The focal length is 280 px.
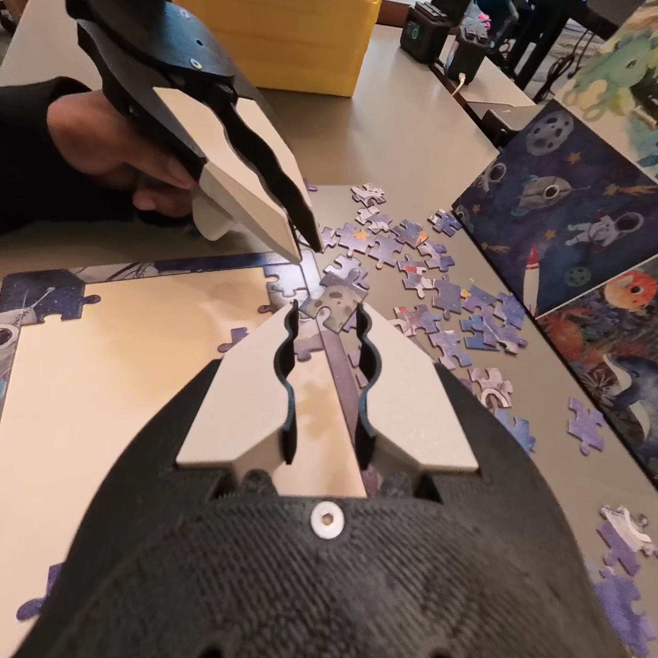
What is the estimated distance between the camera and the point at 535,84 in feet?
7.132

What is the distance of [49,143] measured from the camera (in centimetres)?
17.1

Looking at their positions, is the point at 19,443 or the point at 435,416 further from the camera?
the point at 19,443

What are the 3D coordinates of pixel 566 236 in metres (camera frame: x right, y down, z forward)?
(0.198, -0.077, 0.230)

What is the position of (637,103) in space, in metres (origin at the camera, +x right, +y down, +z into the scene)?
(0.217, -0.159, 0.194)

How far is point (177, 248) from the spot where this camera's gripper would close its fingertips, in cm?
14.9

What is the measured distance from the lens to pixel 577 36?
8.802 ft

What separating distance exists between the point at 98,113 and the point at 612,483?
0.404 m

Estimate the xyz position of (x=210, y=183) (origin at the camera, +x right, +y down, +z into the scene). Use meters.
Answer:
(-0.059, -0.073, 0.138)

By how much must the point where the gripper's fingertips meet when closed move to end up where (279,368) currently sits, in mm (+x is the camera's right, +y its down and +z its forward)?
(-17, 28, -61)

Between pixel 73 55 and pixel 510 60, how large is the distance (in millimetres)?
2563

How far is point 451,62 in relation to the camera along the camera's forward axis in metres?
0.467

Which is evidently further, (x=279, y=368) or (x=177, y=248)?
(x=177, y=248)

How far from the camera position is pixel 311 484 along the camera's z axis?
162 millimetres

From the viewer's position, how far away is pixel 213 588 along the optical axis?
0.042m

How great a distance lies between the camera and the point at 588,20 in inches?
51.28

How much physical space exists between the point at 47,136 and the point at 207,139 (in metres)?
0.118

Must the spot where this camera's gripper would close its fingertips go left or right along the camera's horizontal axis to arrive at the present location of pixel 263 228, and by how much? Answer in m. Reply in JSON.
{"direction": "left", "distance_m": 0.036}

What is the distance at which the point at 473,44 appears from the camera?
442mm

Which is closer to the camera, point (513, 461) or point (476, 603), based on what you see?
point (476, 603)

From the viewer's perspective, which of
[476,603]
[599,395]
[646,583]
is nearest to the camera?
[476,603]

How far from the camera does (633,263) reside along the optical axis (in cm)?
20.1

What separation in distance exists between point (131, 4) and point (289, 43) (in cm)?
25.8

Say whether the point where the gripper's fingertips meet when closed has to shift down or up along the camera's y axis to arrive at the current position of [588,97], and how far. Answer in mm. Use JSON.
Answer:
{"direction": "up", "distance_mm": 165}

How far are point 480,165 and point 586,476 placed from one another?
366 mm

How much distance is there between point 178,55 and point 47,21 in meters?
0.410

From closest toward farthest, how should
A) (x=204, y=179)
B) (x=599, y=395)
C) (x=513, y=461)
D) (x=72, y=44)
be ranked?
(x=513, y=461), (x=204, y=179), (x=599, y=395), (x=72, y=44)
